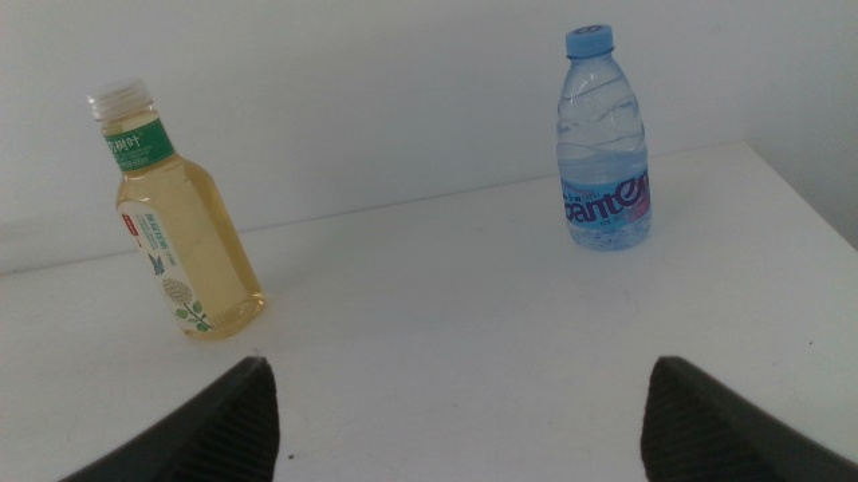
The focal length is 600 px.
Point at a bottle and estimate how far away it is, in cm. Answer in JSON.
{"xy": [174, 214], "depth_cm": 44.1}
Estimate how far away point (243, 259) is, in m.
0.496
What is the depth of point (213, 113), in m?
0.611
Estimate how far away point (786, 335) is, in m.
0.344
